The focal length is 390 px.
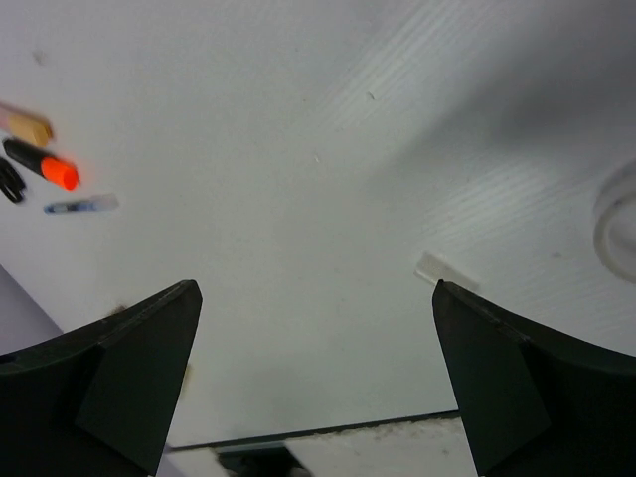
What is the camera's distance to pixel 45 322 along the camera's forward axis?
685 mm

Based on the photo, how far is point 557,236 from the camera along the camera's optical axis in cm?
19.6

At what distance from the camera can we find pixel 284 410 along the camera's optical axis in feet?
1.443

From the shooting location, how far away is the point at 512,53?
0.167 metres

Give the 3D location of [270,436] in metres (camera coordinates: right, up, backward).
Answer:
(-0.056, -0.254, -0.495)

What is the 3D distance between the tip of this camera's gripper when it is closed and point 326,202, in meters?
0.119

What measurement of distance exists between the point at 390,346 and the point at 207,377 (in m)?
0.294

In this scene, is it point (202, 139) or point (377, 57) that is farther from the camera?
point (202, 139)

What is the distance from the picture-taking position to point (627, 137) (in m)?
0.162

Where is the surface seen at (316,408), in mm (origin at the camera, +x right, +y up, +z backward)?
(2, -178, -403)

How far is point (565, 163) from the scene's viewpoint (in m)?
0.178

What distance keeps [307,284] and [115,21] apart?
234 millimetres

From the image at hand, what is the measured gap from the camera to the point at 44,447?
6.8cm

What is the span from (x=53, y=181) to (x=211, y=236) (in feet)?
0.661

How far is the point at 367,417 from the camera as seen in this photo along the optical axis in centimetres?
36.6

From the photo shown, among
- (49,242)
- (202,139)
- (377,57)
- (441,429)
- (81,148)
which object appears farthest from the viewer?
(49,242)

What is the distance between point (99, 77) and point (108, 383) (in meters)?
0.299

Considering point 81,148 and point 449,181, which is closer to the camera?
point 449,181

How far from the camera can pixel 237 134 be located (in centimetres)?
26.8

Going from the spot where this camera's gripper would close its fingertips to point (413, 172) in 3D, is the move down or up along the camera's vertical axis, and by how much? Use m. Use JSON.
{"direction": "up", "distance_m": 0.057}

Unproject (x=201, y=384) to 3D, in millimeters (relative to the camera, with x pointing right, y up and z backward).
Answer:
(-151, -197, -521)

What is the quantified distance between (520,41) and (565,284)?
0.126 m

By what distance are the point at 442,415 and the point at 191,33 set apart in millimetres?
333

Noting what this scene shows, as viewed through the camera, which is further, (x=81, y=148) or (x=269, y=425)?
(x=269, y=425)

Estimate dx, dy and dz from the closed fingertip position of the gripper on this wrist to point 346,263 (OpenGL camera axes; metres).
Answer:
(0.023, 0.002, -0.130)

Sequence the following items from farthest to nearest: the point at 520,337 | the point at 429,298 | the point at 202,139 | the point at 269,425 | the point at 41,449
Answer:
the point at 269,425 → the point at 202,139 → the point at 429,298 → the point at 520,337 → the point at 41,449

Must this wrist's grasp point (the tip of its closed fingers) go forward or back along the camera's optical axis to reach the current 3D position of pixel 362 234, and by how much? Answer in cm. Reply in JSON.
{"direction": "forward", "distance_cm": 10.9}
